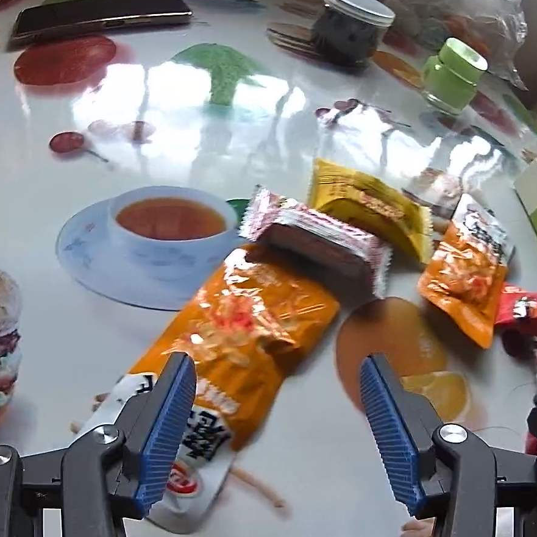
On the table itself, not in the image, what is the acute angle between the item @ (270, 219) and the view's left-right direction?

18 deg

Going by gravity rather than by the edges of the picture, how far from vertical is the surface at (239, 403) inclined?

73 deg

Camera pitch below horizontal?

56 deg

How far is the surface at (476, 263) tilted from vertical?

87 deg

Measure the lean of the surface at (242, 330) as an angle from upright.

85 deg

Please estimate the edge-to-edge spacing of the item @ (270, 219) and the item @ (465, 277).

2 centimetres

